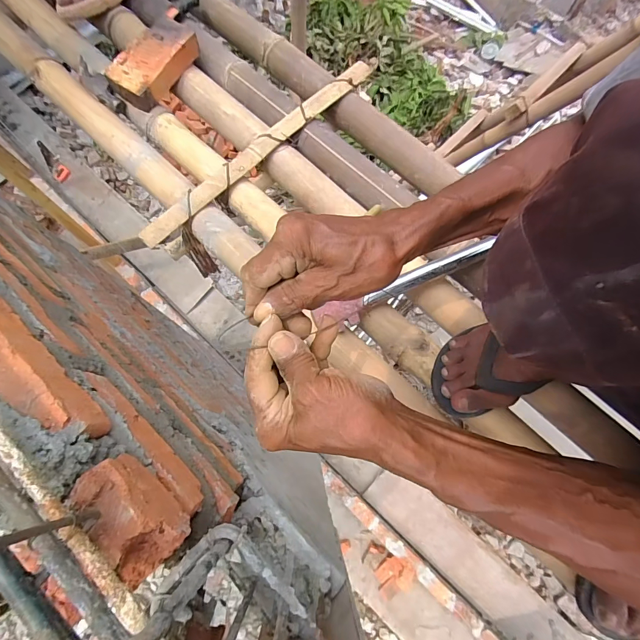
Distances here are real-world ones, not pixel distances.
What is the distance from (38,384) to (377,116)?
0.612m

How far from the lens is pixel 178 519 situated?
0.251 meters

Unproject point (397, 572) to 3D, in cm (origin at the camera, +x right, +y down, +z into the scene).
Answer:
(51.0, 165.8, 233.5)

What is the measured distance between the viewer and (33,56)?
65.5cm

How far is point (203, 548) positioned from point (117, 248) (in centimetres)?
161.2

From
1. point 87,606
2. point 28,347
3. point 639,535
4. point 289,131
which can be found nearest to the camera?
point 87,606

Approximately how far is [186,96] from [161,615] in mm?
752

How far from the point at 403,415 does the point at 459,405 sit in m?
0.252

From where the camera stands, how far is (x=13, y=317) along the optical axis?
0.973ft

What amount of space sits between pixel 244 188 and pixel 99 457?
0.451 m

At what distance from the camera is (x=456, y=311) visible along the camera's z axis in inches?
20.76

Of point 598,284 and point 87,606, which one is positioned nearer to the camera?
point 598,284

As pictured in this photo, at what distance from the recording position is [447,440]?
0.244m

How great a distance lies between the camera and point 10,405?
0.804 feet

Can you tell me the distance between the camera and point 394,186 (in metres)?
0.575

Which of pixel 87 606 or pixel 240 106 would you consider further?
pixel 240 106

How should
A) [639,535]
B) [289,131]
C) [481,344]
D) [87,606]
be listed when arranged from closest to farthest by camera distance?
1. [87,606]
2. [639,535]
3. [481,344]
4. [289,131]

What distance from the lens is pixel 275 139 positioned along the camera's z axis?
587mm

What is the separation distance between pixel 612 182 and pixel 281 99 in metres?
0.630

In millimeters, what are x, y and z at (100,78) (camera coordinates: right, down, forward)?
(-380, -418, 617)

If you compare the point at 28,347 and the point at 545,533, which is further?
the point at 28,347

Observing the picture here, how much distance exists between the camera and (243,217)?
589 mm

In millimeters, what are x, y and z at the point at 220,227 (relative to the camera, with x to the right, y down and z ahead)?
(-154, -143, 550)
